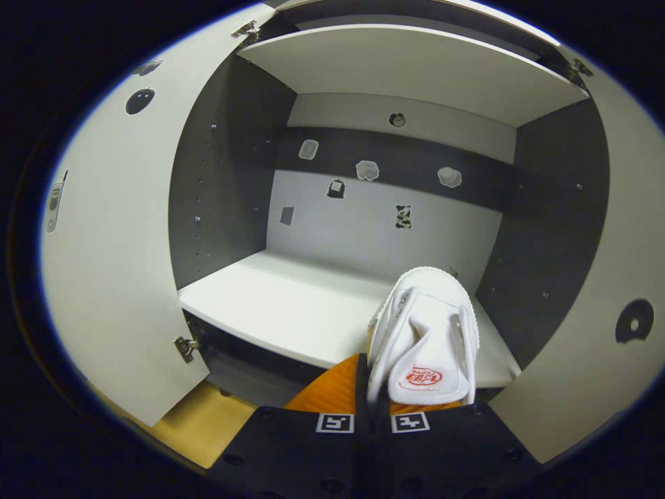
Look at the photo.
Work out whether pixel (192, 295) or pixel (407, 149) is the more distant one.
pixel (407, 149)
Pixel (308, 179) is less than 30 centimeters from camera, true?
no
Compute the depth of pixel (404, 393) in camera coordinates. Give it in centimetres.
approximately 8.1 centimeters
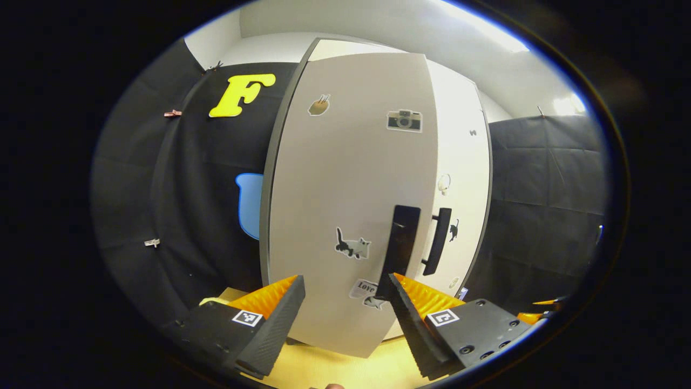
Pixel (216, 137) is less than 40 centimeters from camera, true?
no
Compute the depth of pixel (238, 153) in camera coordinates. Give it in centimetres.
approximately 59.3 centimeters
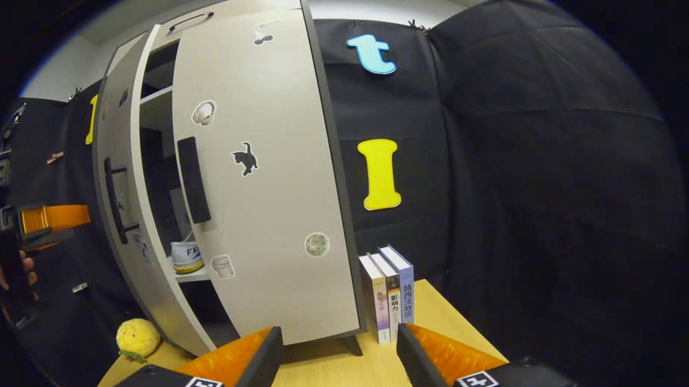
Pixel (390, 77) is less than 50 centimeters from camera, true?
no
Compute the depth of pixel (297, 132) in camera coordinates. Give it in centimetres.
approximately 35.5 centimeters
